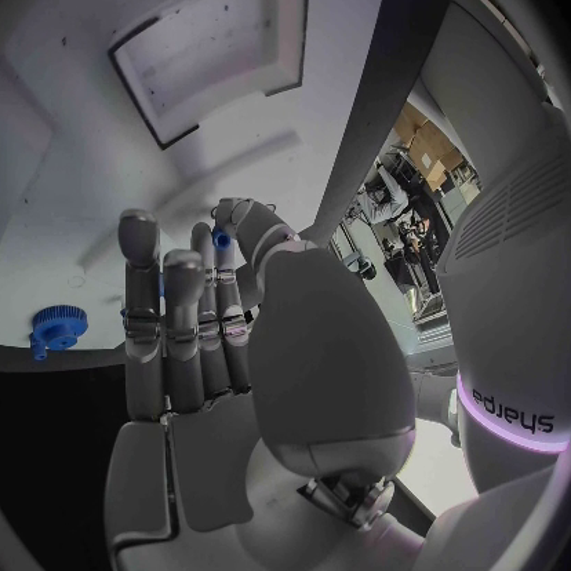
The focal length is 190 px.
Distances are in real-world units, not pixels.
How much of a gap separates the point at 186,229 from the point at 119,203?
56 mm

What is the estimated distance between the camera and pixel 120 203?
0.08 m

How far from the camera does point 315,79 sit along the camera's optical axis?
0.281 feet

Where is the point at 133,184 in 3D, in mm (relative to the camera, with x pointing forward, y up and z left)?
(76, 46, 85)

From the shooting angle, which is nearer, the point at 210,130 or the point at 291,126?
the point at 210,130

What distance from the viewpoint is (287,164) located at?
13.5 cm

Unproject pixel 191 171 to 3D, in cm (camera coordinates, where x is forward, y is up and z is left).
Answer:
(9.7, 5.7, 5.7)

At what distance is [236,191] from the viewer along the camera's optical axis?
12.6 cm

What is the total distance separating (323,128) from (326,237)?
0.29 meters

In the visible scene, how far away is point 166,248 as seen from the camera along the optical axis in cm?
13.1

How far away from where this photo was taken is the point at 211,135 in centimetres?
8.5

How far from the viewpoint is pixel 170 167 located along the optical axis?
8.5 centimetres

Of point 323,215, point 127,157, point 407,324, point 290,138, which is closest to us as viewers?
point 127,157

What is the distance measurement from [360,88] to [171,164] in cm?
14.3

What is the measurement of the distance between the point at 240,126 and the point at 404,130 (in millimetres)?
2264

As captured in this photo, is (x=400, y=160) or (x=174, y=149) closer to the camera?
(x=174, y=149)

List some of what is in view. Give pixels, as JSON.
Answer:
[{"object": "gear", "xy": [58, 327]}]

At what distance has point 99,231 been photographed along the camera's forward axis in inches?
3.10
